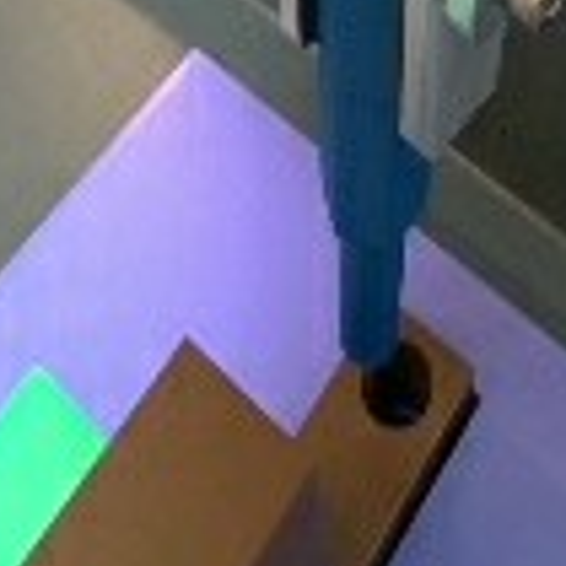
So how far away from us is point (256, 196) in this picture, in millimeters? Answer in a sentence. The z-distance from the camera to point (256, 196) is 261 mm.
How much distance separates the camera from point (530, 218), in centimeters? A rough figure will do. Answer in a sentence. The camera sees point (530, 218) at a depth of 31 cm.
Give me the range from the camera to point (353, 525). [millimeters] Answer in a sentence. In camera coordinates, point (353, 525) has a depth of 208 mm.
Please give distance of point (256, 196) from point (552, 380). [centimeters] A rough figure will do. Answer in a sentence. In the real scene, point (256, 196) and point (552, 380) are separated by 10 cm, point to point.
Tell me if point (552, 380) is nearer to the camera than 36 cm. yes
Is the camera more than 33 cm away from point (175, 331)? no
